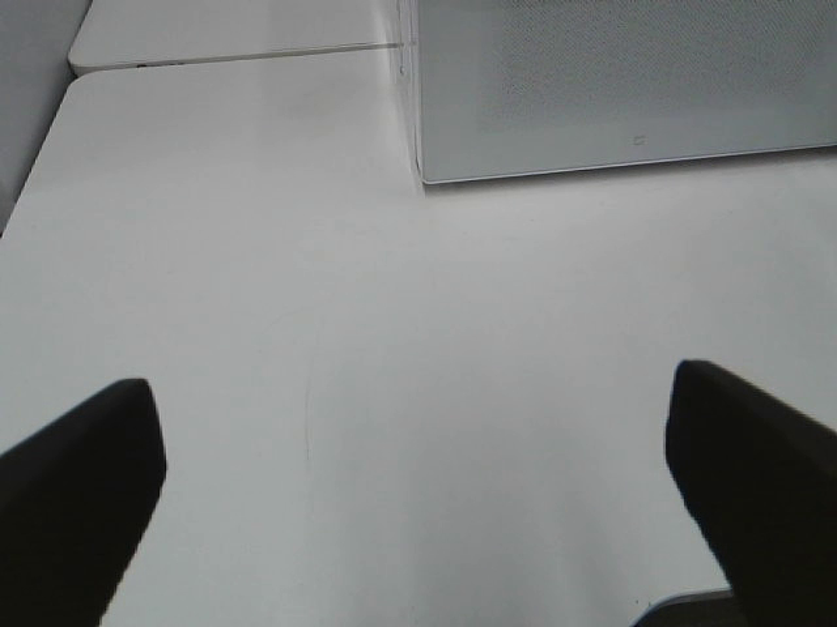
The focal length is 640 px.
Query: What's the distance from my viewpoint to the microwave seen at (615, 79)?
Result: 18.2 inches.
Query: what sideways move puts the gripper in line with the microwave seen at (615, 79)?
Result: Right: 5.8 inches.
